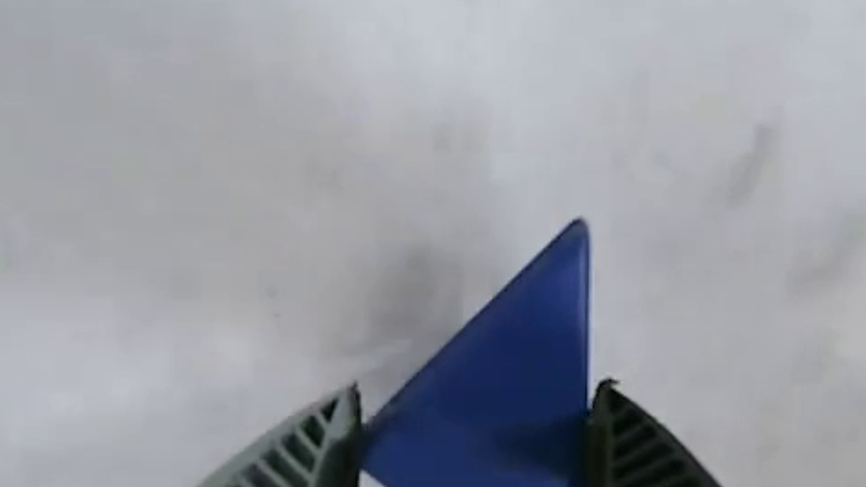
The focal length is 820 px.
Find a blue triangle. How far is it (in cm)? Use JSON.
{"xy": [476, 444], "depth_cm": 11.8}
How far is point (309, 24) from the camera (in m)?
0.117
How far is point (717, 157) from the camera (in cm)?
12.8
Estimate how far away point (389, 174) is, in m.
0.125
